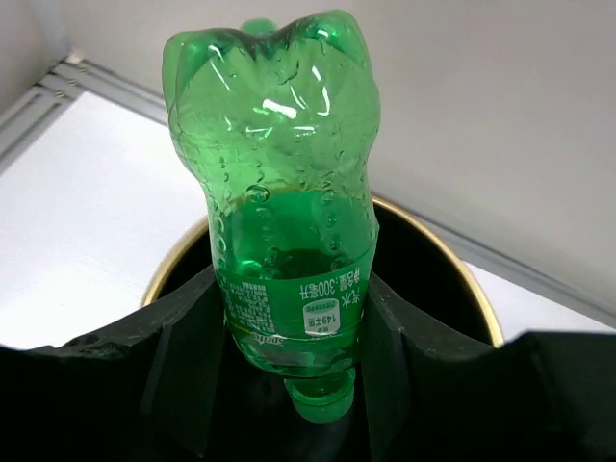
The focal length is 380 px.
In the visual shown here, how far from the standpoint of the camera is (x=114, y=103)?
554 millimetres

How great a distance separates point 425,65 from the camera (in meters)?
0.401

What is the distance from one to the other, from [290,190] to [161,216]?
1.422 feet

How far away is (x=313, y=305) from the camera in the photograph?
0.113 m

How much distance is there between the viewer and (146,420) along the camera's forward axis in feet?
0.243

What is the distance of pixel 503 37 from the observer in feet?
1.154

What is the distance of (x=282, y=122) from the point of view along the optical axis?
95 mm

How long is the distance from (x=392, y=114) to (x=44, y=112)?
1.564 feet

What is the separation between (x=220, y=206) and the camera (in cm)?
10.8

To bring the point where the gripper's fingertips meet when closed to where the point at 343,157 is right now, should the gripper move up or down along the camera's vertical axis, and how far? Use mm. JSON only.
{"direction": "up", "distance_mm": 38}

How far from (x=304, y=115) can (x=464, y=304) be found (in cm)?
20.3

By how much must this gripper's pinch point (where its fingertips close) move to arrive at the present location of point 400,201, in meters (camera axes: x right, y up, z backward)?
(0.153, 0.069, -0.448)

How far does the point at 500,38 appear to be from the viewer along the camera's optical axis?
354 millimetres

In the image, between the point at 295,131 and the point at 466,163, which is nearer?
the point at 295,131

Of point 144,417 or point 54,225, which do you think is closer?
point 144,417

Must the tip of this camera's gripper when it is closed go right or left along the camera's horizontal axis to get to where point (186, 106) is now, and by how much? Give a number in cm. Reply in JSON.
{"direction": "left", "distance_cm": 2.5}

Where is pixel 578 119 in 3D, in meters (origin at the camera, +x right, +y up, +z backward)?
(0.284, 0.120, -0.392)

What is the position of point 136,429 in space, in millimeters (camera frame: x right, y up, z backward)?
(-32, -37, -71)

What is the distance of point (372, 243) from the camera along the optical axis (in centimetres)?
12.2

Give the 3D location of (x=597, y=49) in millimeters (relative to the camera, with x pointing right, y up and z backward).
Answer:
(258, 165, -334)

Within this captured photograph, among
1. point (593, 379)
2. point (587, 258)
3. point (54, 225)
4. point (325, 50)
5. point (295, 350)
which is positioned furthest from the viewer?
point (587, 258)

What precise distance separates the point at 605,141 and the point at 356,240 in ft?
1.410

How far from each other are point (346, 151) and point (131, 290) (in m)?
0.414

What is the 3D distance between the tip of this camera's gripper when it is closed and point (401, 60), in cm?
34.5

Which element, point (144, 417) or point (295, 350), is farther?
point (295, 350)

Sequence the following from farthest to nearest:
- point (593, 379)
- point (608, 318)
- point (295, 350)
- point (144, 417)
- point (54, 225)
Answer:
point (608, 318) > point (54, 225) > point (295, 350) > point (144, 417) > point (593, 379)

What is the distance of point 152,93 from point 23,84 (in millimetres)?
178
